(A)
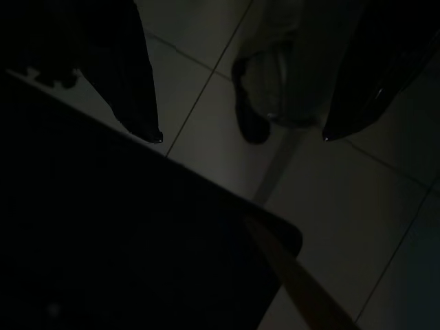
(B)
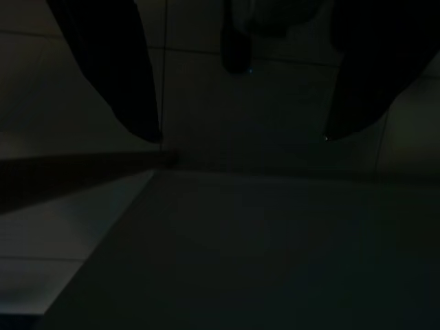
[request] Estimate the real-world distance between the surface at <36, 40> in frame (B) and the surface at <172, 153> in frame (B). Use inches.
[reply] Approximately 15.0 inches.
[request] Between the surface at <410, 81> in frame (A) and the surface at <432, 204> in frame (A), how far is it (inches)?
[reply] Approximately 27.9 inches.
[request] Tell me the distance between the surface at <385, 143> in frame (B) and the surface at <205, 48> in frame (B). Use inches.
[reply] Approximately 19.2 inches.
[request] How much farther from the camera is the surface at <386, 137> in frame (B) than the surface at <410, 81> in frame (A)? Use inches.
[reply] 23.1 inches.
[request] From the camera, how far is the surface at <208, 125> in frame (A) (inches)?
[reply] Approximately 24.7 inches.
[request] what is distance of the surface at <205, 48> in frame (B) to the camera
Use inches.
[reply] Approximately 23.5 inches.
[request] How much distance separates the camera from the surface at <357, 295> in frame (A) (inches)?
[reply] Approximately 25.0 inches.
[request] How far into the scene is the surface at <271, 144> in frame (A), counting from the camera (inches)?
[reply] Approximately 24.8 inches.
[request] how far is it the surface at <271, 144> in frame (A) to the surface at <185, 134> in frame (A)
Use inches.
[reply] Approximately 7.8 inches.
